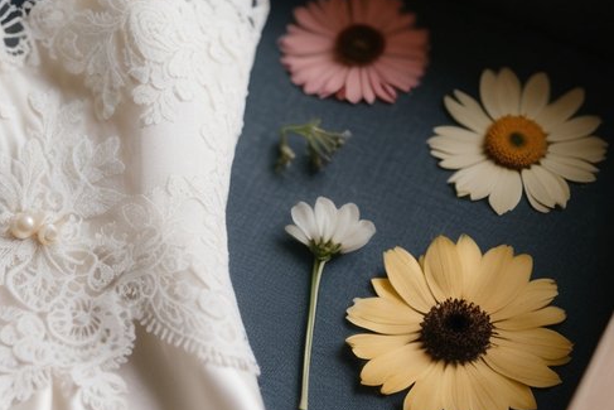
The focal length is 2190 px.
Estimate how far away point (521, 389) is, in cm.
48.8
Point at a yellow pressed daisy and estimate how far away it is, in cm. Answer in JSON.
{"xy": [459, 332], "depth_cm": 49.4}
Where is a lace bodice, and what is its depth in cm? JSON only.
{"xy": [19, 150], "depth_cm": 49.6}
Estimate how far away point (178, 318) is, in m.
0.471
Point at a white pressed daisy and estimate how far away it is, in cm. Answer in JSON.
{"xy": [518, 143], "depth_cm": 52.5}
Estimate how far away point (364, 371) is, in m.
0.491
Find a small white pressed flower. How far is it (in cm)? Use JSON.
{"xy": [324, 247], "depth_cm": 50.6}
